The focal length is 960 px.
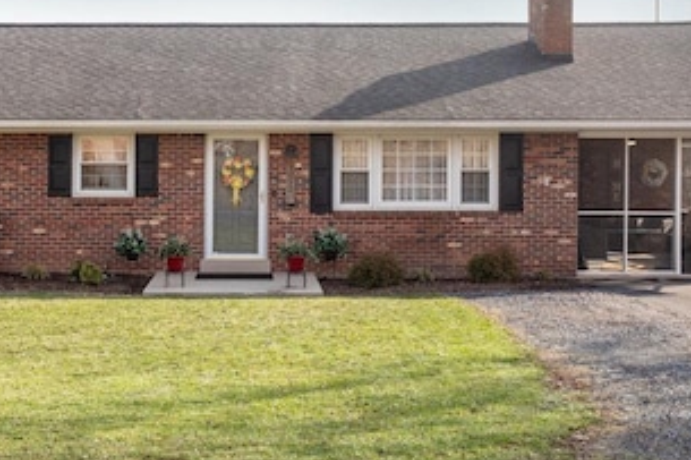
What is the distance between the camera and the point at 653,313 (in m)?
12.6

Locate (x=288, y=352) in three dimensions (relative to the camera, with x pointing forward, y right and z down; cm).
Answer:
(941, -56, 117)

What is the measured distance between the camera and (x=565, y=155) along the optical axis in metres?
16.2

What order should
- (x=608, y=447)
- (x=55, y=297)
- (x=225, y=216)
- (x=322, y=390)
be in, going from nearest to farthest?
1. (x=608, y=447)
2. (x=322, y=390)
3. (x=55, y=297)
4. (x=225, y=216)

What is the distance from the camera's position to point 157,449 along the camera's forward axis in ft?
19.6

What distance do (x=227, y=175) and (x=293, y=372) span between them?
7813 millimetres

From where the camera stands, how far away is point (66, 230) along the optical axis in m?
15.5

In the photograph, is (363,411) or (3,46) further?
(3,46)

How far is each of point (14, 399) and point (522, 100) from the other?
442 inches

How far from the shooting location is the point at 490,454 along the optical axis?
6100 millimetres

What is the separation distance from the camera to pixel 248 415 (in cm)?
688

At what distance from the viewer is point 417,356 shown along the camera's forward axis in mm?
9231

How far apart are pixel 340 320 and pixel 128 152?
594 cm

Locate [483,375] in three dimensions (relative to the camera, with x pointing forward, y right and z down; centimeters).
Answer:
(847, 116, 122)

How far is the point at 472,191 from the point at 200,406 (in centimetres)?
989

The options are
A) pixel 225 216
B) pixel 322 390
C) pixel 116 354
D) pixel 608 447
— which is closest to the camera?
pixel 608 447

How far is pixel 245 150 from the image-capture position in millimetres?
15852

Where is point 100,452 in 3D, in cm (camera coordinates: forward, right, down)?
(590, -150, 136)

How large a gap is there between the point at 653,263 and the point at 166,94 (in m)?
8.75

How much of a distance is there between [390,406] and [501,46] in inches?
521

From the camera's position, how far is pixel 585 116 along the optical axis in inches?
626

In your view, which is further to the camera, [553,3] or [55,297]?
[553,3]

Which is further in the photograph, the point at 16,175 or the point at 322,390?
the point at 16,175
